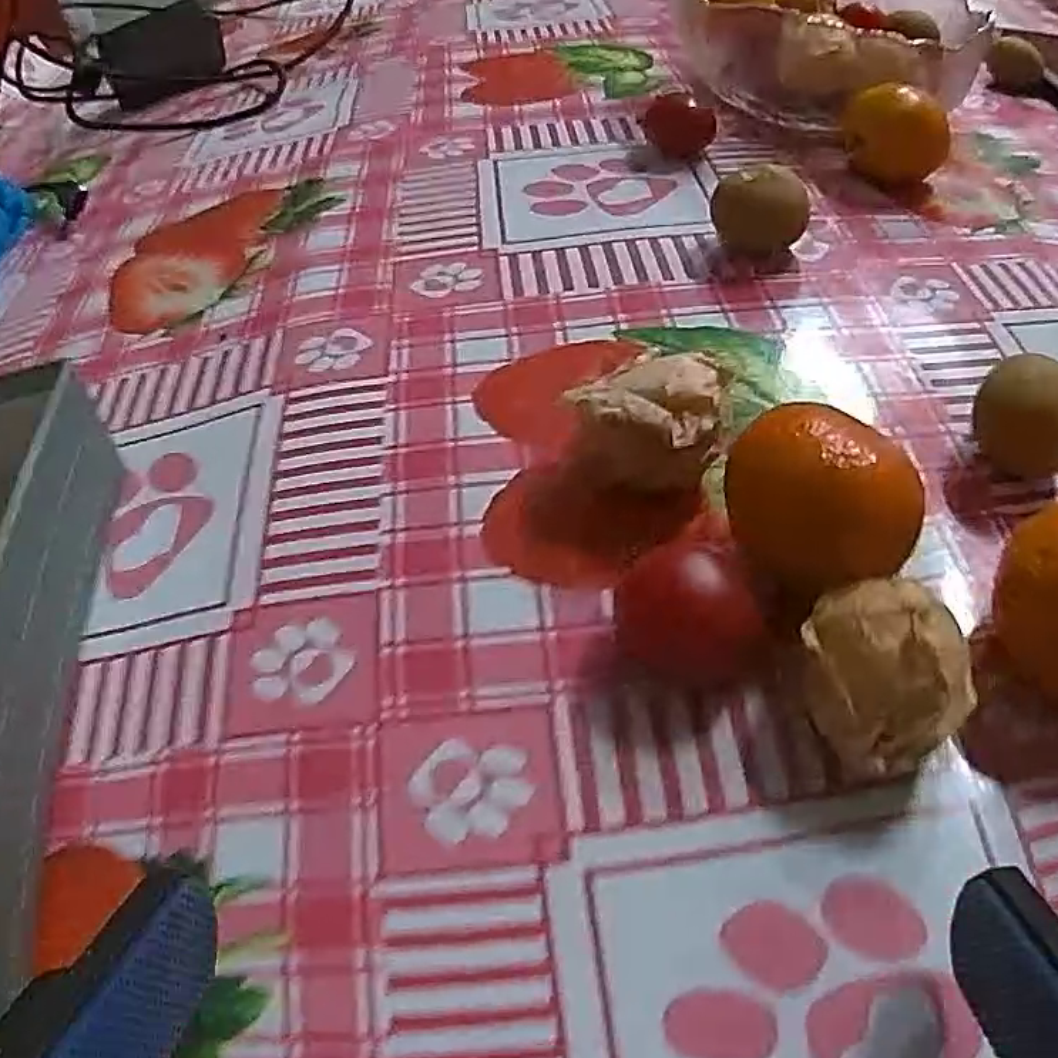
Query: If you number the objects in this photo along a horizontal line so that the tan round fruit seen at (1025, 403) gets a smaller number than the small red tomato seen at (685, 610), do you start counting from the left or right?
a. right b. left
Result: a. right
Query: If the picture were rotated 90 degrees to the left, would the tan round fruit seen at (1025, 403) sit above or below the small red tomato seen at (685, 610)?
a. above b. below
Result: a. above
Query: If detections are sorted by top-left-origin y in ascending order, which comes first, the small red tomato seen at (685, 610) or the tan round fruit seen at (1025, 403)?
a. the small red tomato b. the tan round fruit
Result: b. the tan round fruit
